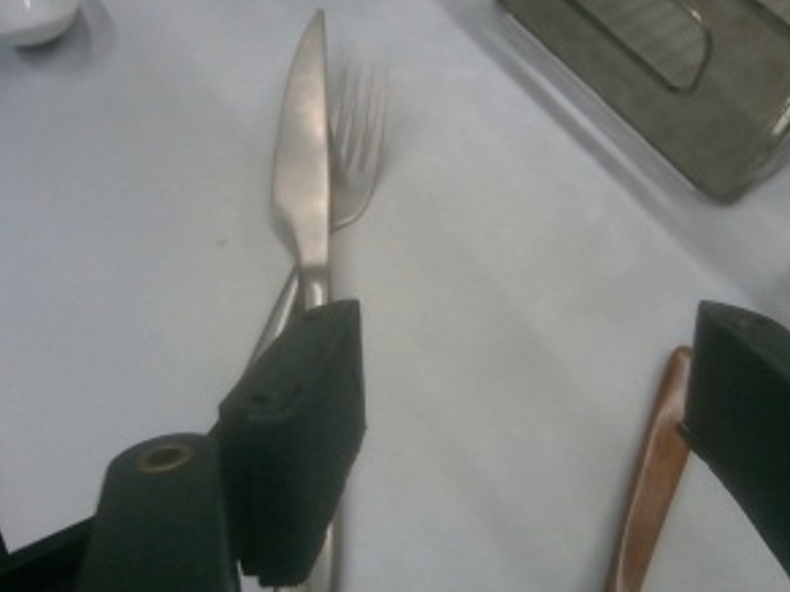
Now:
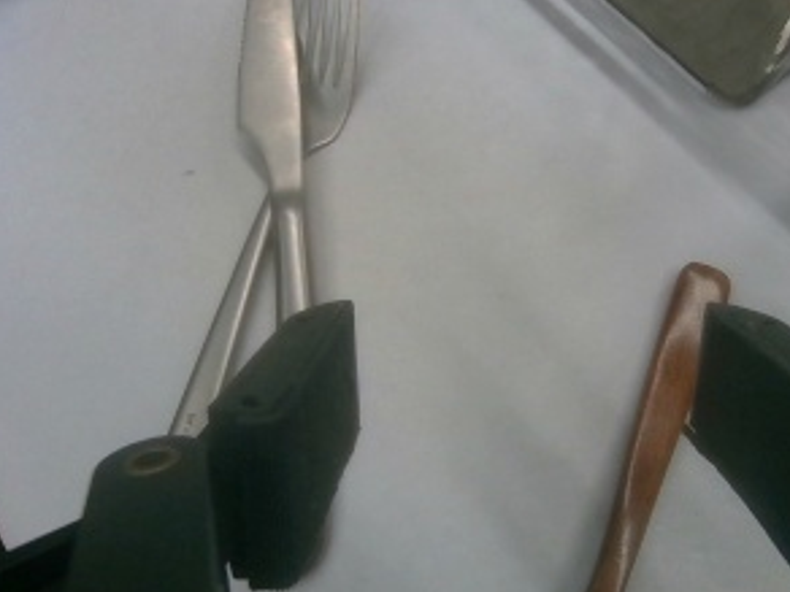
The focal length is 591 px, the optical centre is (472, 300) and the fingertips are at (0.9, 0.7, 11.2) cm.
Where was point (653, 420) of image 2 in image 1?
[646, 491]
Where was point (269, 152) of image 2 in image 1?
[298, 228]
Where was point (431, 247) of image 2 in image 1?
[443, 322]
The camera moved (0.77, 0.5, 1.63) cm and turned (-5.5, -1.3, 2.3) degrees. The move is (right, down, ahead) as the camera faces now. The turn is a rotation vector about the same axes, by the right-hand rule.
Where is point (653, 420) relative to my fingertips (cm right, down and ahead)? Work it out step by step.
Match in image 1: (646, 491)
Lens distortion: small
Without the rotation = (646, 491) rotated by (5.5, 1.3, -2.3) degrees = (662, 424)
Parallax in x = 662 − 653 = 9 px, too small to triangulate
Depth ≈ 16.5 cm
Right of the camera = (x − centre x) × depth ÷ focal length = (653 − 472) × 16.5 ÷ 591 = 5.1 cm
Down from the camera = (y − centre y) × depth ÷ focal length = (420 − 300) × 16.5 ÷ 591 = 3.4 cm
Offset = (right, down, depth) − fingertips = (5.1, 3.4, 16.5) − (0.9, 0.7, 11.2) = (4.2, 2.7, 5.3) cm
Would closing now pinch that exact spot? no
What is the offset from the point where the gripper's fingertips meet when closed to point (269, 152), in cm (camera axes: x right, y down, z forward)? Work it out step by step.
Match in image 1: (298, 228)
Lens distortion: small
Without the rotation = (298, 228) rotated by (5.5, 1.3, -2.3) degrees = (306, 177)
Parallax in x = 306 − 269 = 37 px
Pixels from centre = 306 − 472 = -166 px
Depth = (focal length × move right − pixels from centre × move ahead) ÷ parallax = (591 × 0.77 − (-166) × 1.63) ÷ 37 = (455.07 − (-270.58)) ÷ 37 = 725.65 ÷ 37 = 19.6 cm
Right of the camera = (x − centre x) × depth ÷ focal length = (269 − 472) × 19.6 ÷ 591 = -6.7 cm
Down from the camera = (y − centre y) × depth ÷ focal length = (152 − 300) × 19.6 ÷ 591 = -4.9 cm
Offset = (right, down, depth) − fingertips = (-6.7, -4.9, 19.6) − (0.9, 0.7, 11.2) = (-7.6, -5.6, 8.4) cm
Would closing now pinch that exact spot? no
